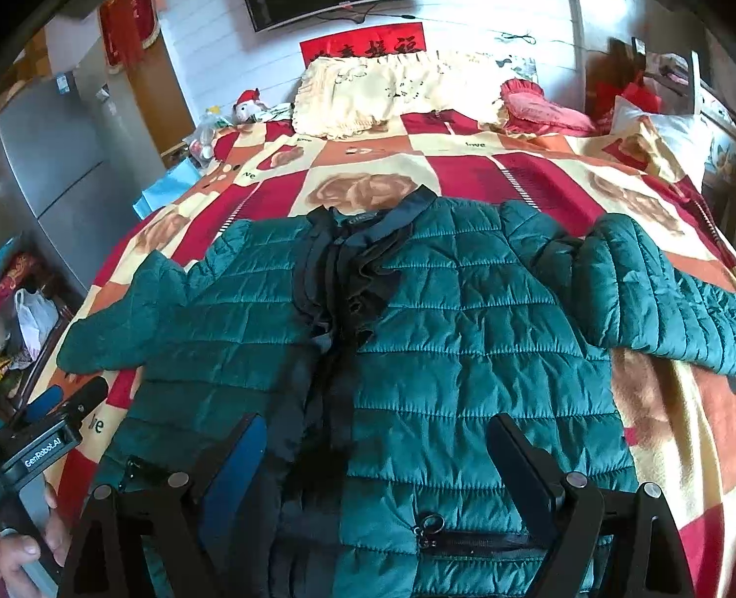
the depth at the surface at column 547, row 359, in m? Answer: Approx. 0.19 metres
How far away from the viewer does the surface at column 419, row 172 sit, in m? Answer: Approx. 0.51 metres
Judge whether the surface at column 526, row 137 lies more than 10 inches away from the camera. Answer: Yes
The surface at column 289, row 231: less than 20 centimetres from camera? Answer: No
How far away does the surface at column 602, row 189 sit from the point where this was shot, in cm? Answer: Approx. 39 centimetres
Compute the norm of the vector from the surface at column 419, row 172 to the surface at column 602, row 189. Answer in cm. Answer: Approx. 34 centimetres
